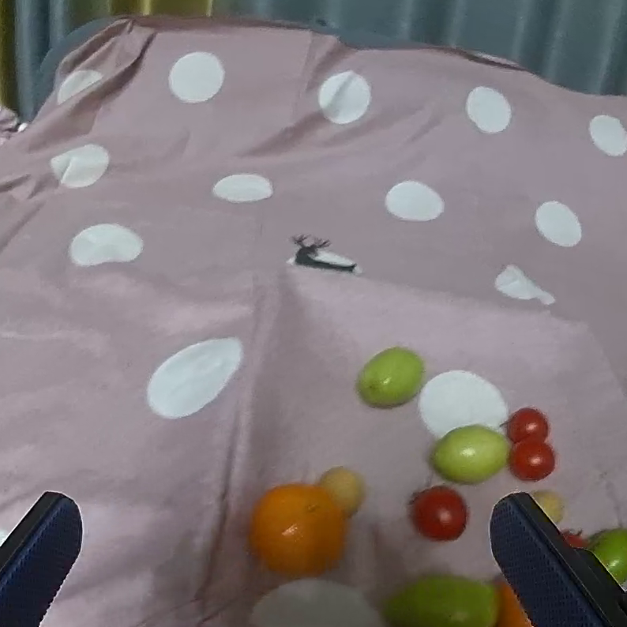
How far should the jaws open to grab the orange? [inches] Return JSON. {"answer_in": 1.8}
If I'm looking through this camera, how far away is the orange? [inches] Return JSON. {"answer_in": 8.3}
